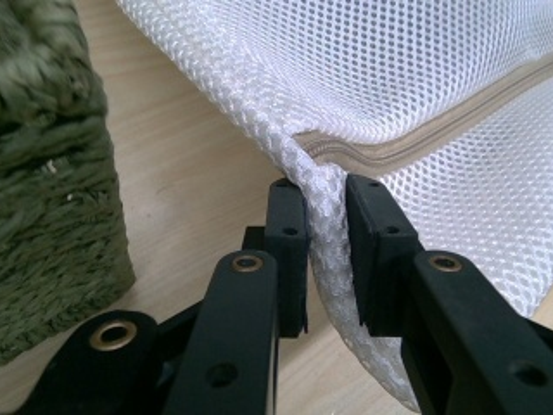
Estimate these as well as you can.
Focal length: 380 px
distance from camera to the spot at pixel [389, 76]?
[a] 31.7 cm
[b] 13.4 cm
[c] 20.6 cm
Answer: c
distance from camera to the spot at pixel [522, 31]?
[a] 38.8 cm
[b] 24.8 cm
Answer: b
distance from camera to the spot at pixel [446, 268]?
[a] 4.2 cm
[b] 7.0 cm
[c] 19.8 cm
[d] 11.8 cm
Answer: b
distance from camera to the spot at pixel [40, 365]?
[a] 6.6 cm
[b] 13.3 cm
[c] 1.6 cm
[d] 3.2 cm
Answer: b
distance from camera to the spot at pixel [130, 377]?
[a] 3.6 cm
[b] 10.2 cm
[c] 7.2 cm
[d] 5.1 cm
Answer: d
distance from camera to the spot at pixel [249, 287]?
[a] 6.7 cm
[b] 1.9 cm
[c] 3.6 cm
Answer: a
